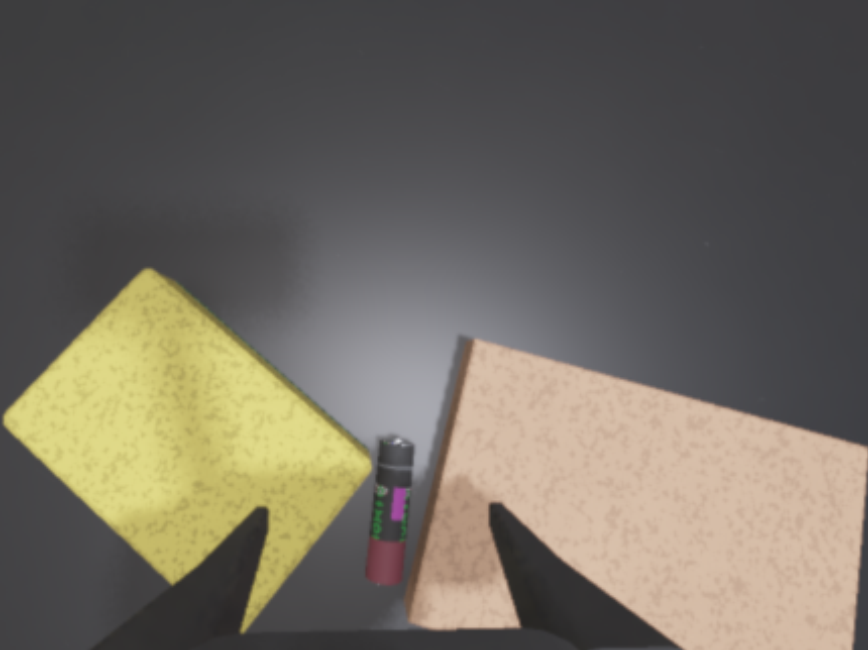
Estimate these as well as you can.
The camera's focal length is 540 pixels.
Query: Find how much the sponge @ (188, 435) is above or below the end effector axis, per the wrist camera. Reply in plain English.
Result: You need 1.9 centimetres up.
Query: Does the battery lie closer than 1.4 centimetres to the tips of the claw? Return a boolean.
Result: false
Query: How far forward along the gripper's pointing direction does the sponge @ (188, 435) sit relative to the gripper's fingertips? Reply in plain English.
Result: 1.9 centimetres from the fingertips.
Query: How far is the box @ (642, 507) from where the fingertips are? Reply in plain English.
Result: Roughly 10.3 centimetres.
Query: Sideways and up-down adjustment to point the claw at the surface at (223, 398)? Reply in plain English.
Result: That's 5.5 centimetres to the left and 3.0 centimetres up.
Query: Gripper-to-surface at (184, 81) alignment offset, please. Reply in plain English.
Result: 8.9 centimetres to the left and 15.5 centimetres up, roughly.
